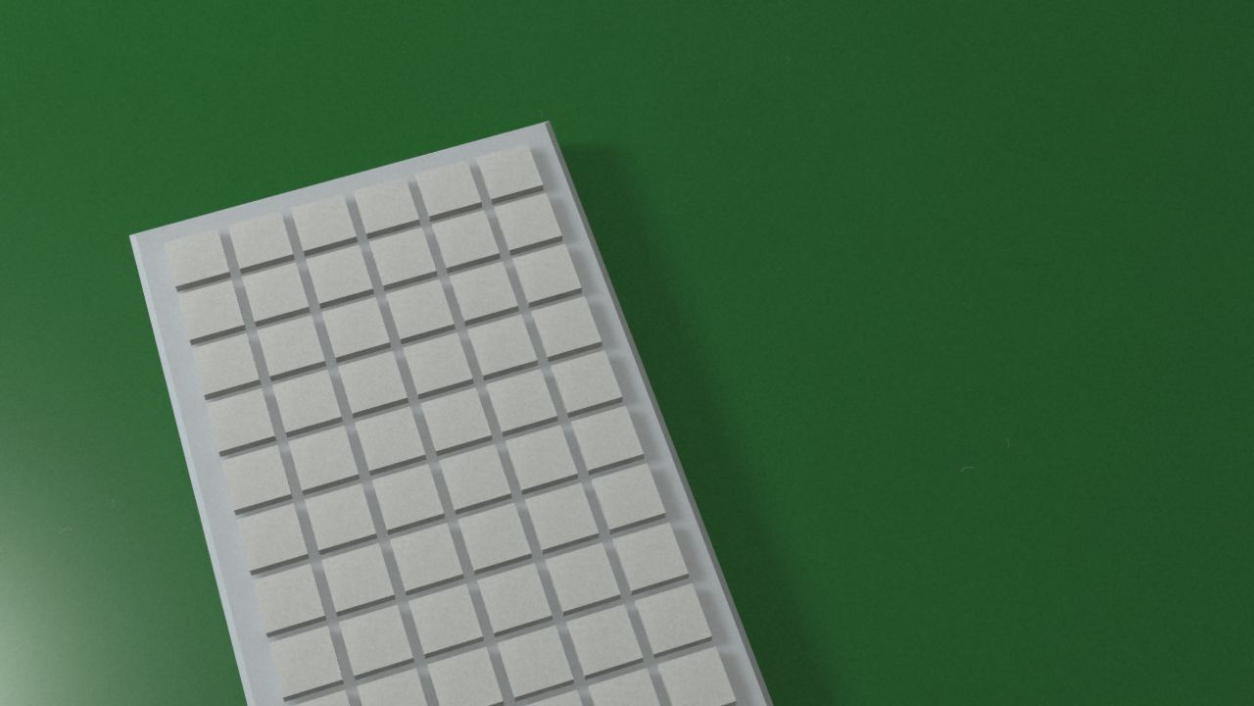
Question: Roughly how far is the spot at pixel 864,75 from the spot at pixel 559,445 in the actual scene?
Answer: About 0.169 m.

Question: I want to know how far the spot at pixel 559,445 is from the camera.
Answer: About 0.606 m.

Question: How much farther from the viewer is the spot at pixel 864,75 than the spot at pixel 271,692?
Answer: About 0.117 m.

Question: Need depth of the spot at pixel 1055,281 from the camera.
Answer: About 0.650 m.

